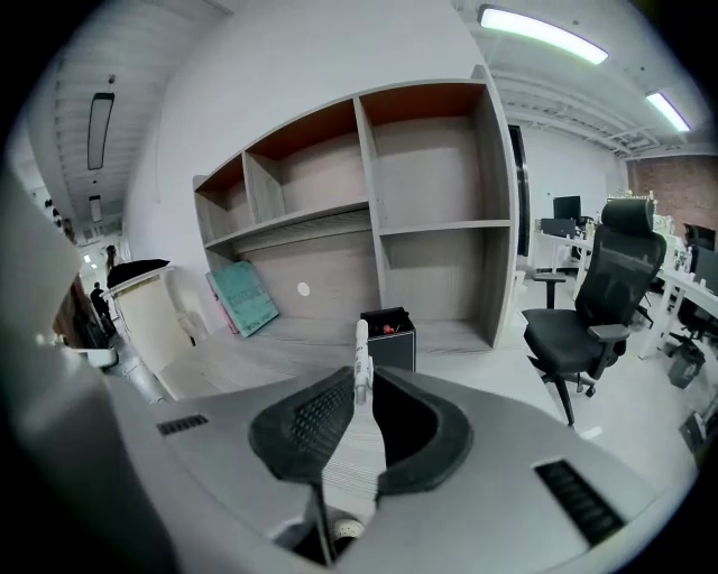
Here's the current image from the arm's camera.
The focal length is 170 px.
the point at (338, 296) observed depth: 54.0 cm
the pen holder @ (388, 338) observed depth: 26.0 cm
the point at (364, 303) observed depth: 52.3 cm
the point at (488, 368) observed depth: 27.9 cm
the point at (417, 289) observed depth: 46.2 cm
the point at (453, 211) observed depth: 36.4 cm
